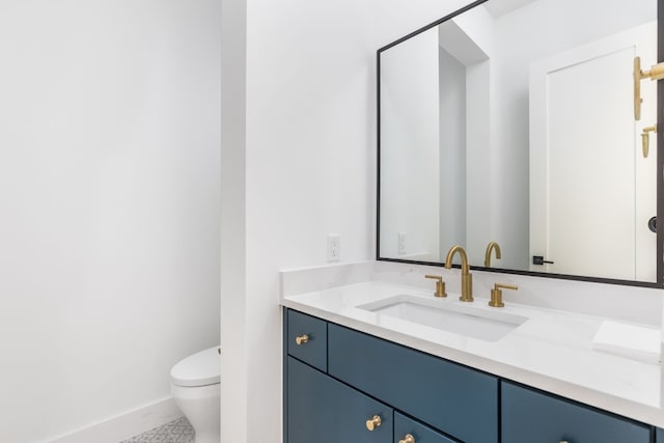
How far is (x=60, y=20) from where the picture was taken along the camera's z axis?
1567mm

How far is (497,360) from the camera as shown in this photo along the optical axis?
2.19 feet

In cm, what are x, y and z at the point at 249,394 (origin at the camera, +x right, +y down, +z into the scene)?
(-29, 61, 115)

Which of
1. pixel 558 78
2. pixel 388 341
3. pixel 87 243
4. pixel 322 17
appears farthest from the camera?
pixel 87 243

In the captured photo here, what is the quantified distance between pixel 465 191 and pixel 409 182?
27 centimetres

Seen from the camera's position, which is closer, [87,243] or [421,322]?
[421,322]

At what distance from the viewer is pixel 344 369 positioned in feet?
3.24

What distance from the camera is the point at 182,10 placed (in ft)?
6.47

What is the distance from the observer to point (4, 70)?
1.44 meters

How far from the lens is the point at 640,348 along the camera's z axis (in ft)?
2.21

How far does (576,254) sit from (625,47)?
0.61 metres

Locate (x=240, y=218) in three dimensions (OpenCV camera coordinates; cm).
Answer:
(-32, -1, 115)

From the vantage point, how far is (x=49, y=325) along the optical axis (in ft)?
5.06

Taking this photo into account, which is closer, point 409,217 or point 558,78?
point 558,78

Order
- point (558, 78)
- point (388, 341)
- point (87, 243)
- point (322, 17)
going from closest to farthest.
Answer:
point (388, 341) < point (558, 78) < point (322, 17) < point (87, 243)

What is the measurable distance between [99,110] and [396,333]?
1823mm

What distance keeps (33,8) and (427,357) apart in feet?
7.12

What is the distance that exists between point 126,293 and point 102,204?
484 mm

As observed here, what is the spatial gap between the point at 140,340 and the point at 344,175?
145cm

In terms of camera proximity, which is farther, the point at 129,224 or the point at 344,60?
the point at 129,224

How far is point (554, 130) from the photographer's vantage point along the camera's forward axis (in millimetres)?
1071

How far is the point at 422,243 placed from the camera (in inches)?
56.6

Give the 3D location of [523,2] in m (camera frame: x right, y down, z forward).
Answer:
(0.67, -0.77, 1.15)
